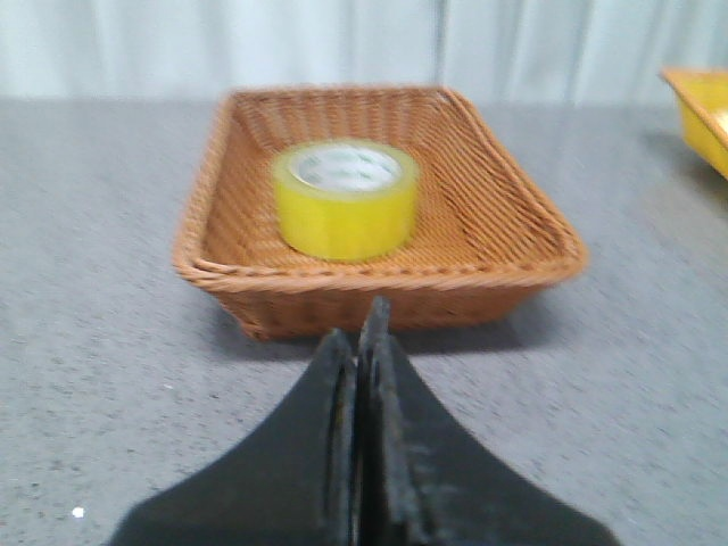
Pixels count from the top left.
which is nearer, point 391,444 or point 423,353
point 391,444

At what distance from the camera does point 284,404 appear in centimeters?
8.7 centimeters

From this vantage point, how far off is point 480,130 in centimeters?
49.4 centimeters

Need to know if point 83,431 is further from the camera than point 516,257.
no

